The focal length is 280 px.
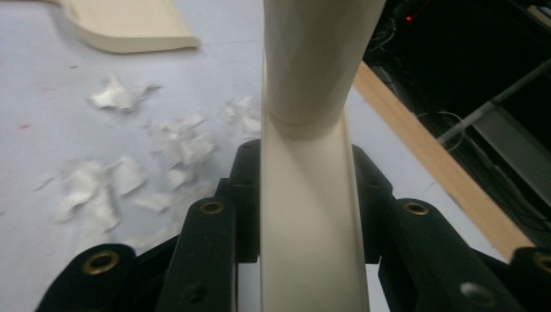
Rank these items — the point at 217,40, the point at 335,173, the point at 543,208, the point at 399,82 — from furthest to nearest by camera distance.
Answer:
1. the point at 399,82
2. the point at 543,208
3. the point at 217,40
4. the point at 335,173

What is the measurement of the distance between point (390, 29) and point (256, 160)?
6.107 feet

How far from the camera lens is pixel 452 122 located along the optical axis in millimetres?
1432

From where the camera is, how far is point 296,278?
69 millimetres

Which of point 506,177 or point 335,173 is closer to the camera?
point 335,173

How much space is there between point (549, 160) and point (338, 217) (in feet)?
5.332

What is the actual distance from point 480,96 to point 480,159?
355 millimetres

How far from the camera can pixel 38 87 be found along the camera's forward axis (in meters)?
0.197

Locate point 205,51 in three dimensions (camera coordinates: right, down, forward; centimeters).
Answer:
(-6.9, -10.6, 28.4)

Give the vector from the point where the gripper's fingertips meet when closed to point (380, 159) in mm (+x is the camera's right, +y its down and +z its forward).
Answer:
(100, -6, 177)

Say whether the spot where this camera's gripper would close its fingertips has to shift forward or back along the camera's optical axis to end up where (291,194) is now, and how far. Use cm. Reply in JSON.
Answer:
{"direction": "back", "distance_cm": 3.2}

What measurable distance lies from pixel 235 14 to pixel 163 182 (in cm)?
24.4

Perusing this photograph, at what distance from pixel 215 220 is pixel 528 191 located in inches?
69.71

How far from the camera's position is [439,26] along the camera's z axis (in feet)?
4.887

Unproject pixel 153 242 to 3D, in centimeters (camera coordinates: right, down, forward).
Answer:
(-7.2, 5.2, 16.9)

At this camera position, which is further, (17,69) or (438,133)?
(438,133)

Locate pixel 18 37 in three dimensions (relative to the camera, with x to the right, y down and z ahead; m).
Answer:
(-0.195, -0.091, 0.214)

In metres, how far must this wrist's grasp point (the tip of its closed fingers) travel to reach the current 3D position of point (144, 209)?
0.115

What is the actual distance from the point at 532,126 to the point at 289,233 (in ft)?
5.214

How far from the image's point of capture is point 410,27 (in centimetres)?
164.9

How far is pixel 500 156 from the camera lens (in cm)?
133.3

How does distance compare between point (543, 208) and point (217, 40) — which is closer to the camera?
point (217, 40)

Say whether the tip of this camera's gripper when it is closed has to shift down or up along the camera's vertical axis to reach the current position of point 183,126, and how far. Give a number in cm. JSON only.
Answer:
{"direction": "up", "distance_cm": 3.2}

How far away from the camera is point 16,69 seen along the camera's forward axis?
19.9cm

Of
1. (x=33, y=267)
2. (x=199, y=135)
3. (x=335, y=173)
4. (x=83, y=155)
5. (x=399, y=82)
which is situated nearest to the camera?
(x=335, y=173)

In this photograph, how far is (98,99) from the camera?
209 mm

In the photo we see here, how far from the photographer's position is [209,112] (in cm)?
24.2
